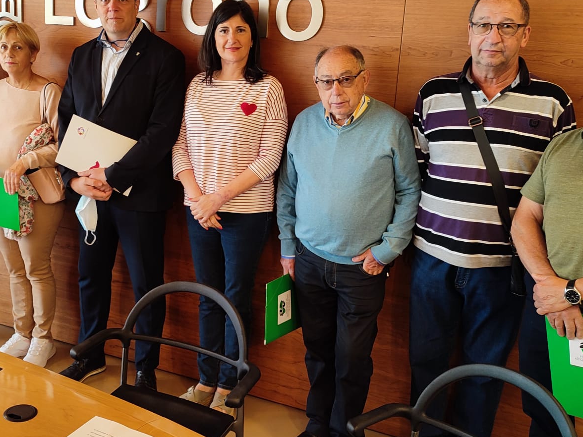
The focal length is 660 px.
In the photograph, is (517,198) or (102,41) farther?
(102,41)

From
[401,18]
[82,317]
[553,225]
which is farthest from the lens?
[82,317]

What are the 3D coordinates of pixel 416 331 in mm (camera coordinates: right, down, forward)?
(505, 462, 2816)

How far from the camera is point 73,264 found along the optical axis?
143 inches

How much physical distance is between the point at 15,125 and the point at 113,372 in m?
1.41

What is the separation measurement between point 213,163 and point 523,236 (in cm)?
128

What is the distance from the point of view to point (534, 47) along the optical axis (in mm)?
2671

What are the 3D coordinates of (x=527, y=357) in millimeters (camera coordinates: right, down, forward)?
(850, 503, 2541)

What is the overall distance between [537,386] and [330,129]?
49.0 inches

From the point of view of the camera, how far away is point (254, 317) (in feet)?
11.0

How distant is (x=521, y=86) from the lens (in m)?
2.49

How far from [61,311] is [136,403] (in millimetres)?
1640

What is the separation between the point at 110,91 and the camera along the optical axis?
298 centimetres

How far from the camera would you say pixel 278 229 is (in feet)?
9.88

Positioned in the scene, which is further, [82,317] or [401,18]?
[82,317]

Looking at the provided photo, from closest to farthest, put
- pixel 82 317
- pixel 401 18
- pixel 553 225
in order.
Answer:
pixel 553 225 → pixel 401 18 → pixel 82 317

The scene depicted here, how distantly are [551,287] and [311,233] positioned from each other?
0.91 metres

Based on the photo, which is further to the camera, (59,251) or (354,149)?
(59,251)

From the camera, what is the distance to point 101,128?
9.76 ft

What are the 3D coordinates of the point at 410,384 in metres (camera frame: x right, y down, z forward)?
(0.54, 0.76, 3.16)

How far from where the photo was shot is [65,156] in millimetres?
3030

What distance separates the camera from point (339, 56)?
255 cm

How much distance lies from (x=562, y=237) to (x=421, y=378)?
2.94 ft
